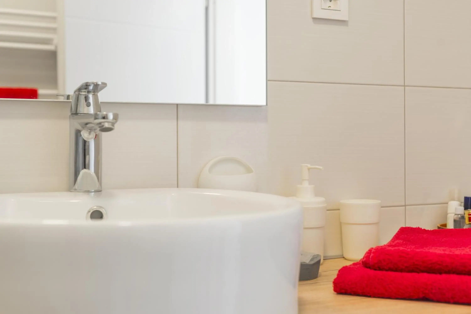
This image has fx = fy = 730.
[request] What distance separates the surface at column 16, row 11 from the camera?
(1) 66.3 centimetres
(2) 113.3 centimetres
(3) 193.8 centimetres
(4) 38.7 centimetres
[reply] 2
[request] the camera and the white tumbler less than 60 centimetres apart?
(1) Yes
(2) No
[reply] 2
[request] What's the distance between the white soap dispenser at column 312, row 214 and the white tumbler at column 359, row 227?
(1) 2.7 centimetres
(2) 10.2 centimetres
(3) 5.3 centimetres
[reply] 2
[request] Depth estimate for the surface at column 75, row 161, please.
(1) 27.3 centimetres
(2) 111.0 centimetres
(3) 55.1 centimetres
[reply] 2
